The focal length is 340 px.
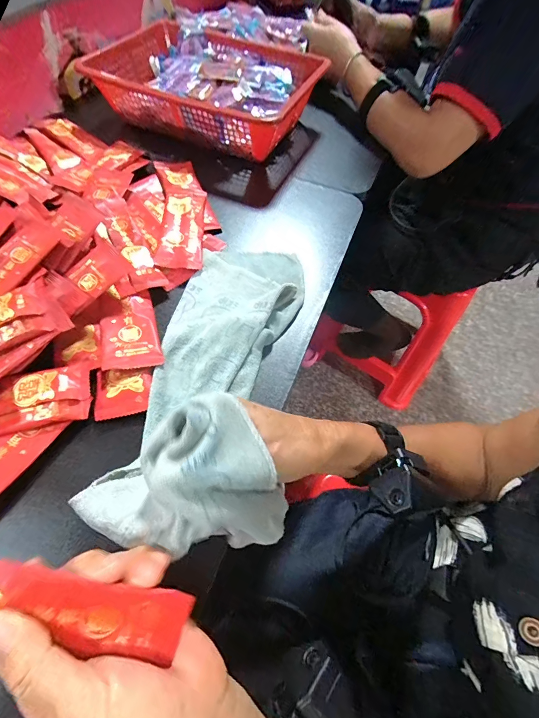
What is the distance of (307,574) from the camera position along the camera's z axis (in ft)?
1.21

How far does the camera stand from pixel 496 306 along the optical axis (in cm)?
138.1

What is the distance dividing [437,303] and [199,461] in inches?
30.23

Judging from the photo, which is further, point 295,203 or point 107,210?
point 295,203

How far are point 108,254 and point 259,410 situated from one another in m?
0.21

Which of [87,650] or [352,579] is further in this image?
[352,579]

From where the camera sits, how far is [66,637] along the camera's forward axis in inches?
6.51

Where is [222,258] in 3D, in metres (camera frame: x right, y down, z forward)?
(-0.052, -0.112, 0.374)

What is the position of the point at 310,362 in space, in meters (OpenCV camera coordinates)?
(0.140, 0.013, 1.148)

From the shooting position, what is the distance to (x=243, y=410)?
219 millimetres

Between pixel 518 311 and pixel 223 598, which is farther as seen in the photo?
pixel 518 311

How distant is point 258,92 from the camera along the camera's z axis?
1.567 feet

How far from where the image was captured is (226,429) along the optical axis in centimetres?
20.2

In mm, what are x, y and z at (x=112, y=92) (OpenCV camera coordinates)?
(-212, -360, 457)

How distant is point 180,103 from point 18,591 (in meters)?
0.51

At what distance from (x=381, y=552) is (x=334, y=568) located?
55 mm

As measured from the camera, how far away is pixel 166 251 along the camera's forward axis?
1.165ft

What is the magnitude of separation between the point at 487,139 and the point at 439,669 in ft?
2.03

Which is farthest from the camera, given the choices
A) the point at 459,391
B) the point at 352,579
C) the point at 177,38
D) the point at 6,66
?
the point at 459,391

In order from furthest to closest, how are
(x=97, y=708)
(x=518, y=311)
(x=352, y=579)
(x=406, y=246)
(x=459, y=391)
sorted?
(x=518, y=311) > (x=459, y=391) > (x=406, y=246) > (x=352, y=579) > (x=97, y=708)

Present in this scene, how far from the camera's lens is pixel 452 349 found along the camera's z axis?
1227mm

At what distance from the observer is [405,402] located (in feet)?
3.51

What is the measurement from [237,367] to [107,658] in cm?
20.1
